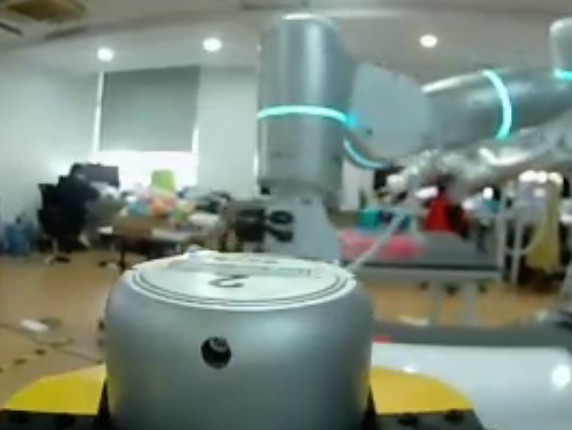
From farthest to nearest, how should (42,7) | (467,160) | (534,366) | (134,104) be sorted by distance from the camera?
(134,104) > (42,7) > (467,160) > (534,366)

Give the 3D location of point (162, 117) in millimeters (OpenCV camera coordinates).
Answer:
(-1449, -1141, 5186)

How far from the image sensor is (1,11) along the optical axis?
11.473 feet

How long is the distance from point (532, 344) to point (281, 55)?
65.8 centimetres

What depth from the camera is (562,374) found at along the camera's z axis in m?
0.579

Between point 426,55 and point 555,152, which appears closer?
point 555,152

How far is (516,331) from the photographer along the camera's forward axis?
0.796 metres

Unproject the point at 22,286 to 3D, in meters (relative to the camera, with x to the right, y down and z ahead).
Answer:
(-2.239, 0.661, 3.445)

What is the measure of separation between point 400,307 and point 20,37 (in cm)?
478.3

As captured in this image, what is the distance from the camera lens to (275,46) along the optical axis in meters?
0.484

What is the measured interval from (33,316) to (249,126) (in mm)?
3121

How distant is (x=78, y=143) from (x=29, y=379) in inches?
161.66

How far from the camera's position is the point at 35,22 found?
12.858 feet

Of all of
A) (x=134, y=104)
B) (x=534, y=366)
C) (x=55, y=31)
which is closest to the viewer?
(x=534, y=366)

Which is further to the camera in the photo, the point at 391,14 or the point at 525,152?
the point at 391,14

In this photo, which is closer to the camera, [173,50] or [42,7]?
[42,7]

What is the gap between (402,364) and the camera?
675mm

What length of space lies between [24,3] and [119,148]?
7.310 feet

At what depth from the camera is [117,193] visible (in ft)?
16.628

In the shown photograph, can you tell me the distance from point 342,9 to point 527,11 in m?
1.756

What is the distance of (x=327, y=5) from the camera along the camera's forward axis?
3.804 m

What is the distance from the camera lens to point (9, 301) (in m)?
2.998

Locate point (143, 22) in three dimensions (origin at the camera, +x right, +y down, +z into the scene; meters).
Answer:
(-1.421, -1.929, 4.161)
